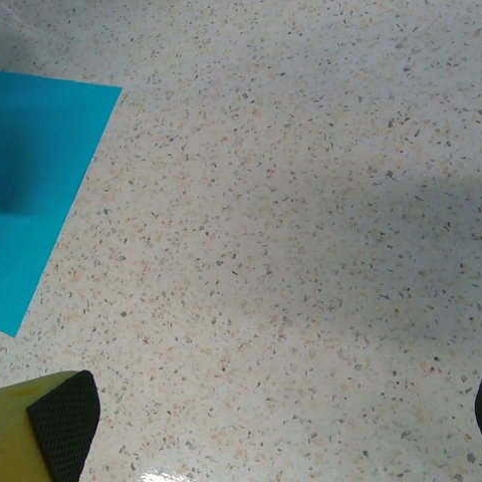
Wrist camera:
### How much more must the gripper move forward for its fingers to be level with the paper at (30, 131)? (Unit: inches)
10.0 in from the fingertips.

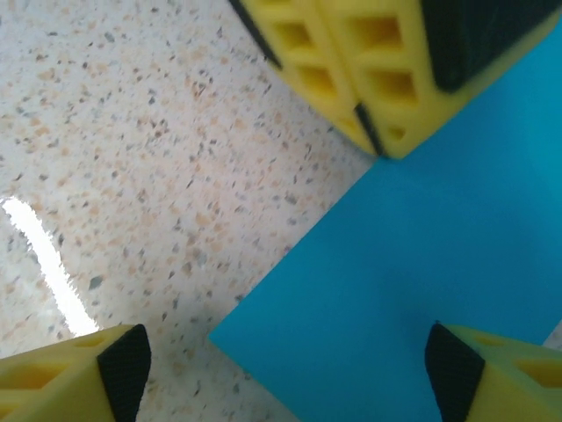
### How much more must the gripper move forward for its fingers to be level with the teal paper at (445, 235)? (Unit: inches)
1.8 in from the fingertips.

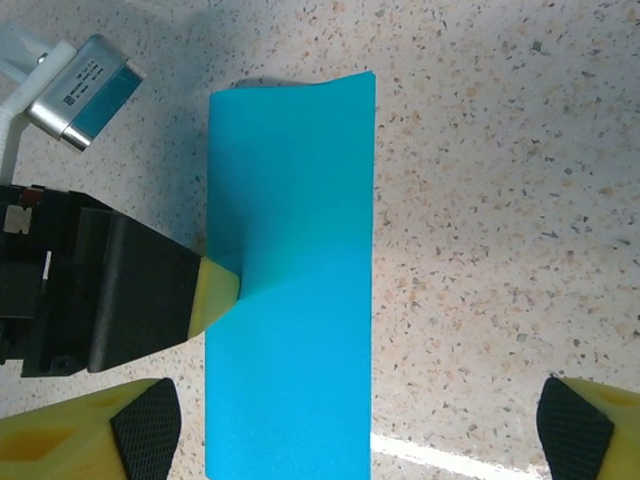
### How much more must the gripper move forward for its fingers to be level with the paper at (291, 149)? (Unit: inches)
5.8 in from the fingertips.

